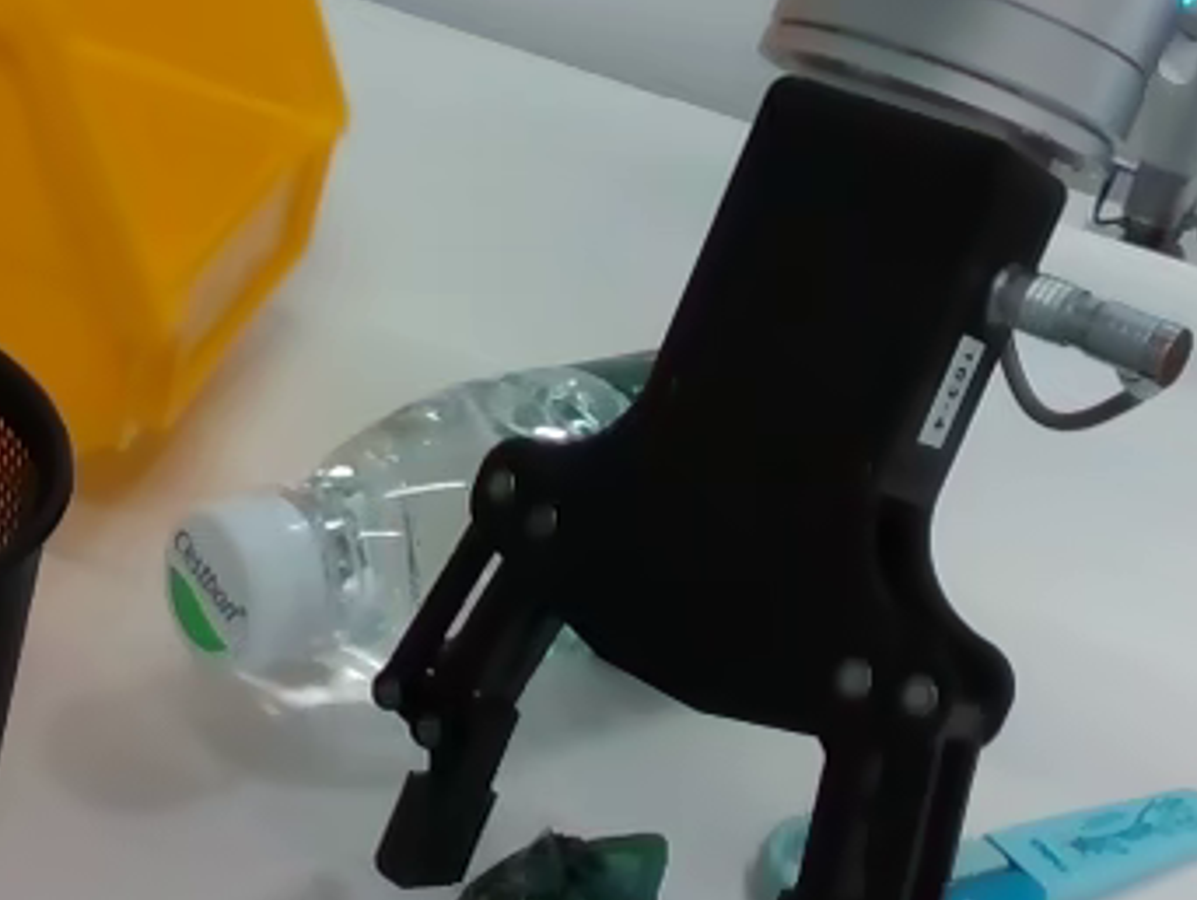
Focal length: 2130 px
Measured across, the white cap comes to 2.8 cm.
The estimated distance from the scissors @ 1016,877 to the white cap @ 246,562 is 16.0 cm.
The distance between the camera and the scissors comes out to 40.9 cm.
